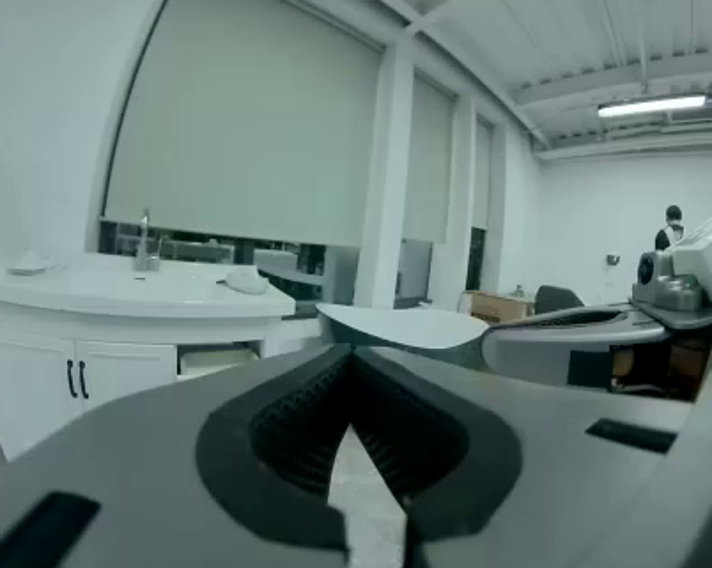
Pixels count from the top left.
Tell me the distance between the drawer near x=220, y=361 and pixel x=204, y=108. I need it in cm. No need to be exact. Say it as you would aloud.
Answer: one hundred nineteen centimetres
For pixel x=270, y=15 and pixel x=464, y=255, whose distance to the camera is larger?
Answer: pixel x=464, y=255
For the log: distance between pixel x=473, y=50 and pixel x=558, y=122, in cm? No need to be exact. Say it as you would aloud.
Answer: two hundred eleven centimetres
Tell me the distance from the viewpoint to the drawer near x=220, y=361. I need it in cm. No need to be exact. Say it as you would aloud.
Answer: eighty-seven centimetres
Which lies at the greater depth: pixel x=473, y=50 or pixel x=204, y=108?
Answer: pixel x=473, y=50
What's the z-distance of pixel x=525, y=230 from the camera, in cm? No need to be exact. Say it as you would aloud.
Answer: three hundred thirty-five centimetres
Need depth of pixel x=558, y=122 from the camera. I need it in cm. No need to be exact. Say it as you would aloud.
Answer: two hundred eighty-two centimetres
